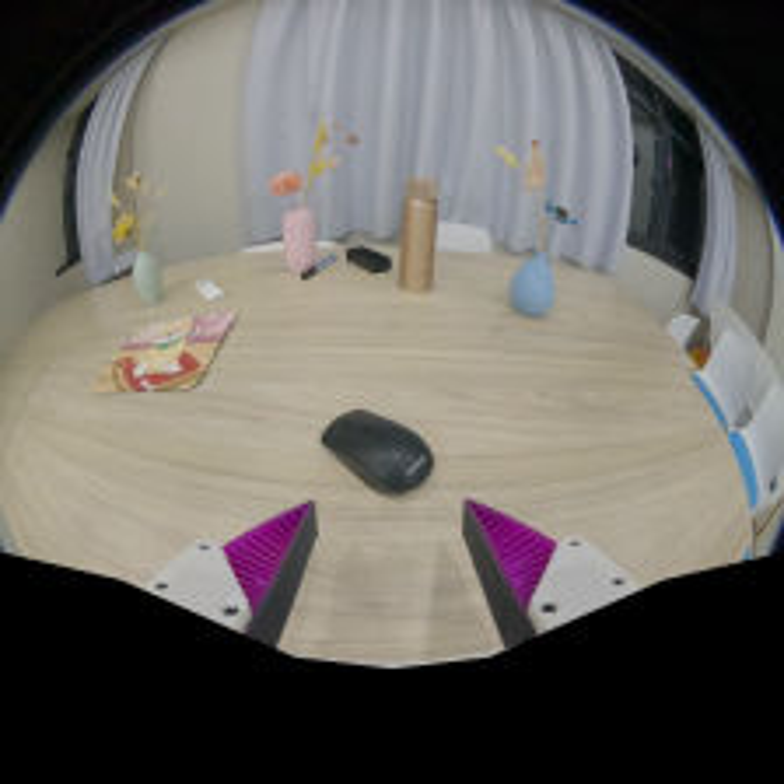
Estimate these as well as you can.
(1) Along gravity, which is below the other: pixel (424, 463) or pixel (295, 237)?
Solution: pixel (424, 463)
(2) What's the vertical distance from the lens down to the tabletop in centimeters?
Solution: 24.1 cm
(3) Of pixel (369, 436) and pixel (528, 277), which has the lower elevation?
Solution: pixel (369, 436)
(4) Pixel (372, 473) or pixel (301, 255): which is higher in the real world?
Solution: pixel (301, 255)
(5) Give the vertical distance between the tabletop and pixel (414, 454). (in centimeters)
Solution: 2.8 cm
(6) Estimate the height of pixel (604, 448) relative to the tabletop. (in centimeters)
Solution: 0.0 cm
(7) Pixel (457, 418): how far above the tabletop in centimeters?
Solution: 0.0 cm
